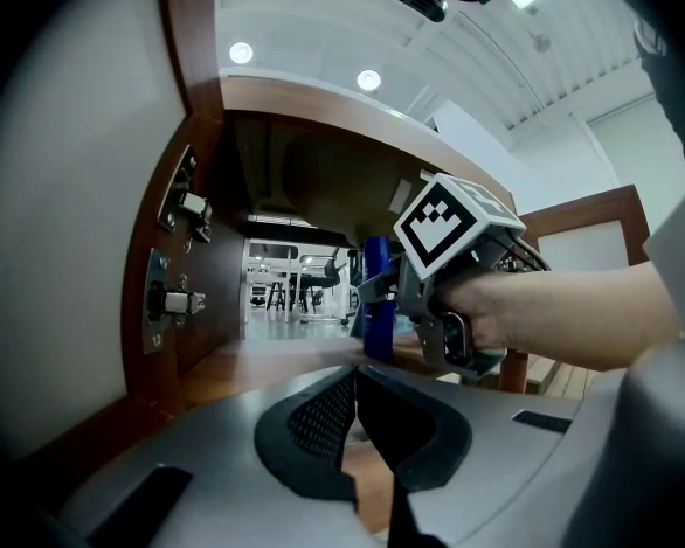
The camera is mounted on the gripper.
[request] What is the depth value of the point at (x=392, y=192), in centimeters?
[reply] Looks like 28.1 cm.
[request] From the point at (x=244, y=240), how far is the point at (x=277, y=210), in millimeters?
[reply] The distance is about 131 mm.
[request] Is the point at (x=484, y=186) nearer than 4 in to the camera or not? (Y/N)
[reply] N
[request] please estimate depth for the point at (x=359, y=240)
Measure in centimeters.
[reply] Maybe 38.8 cm.
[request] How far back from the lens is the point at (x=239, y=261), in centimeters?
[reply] Looks like 37.7 cm.
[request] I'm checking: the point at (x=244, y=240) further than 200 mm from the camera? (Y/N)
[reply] Y
